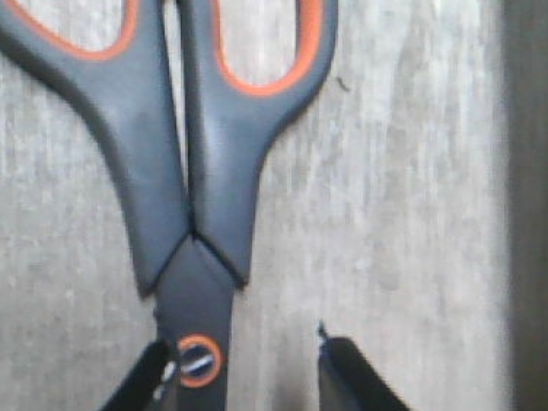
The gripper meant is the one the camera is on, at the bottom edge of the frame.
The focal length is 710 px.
What direction, left or right, puts the gripper in line with the scissors at <196, 214>?
left

As viewed from the wrist camera, by how much is the scissors at <196, 214> above or below the gripper's line in cm? Digits only. Use signs: + is down.
-1.6

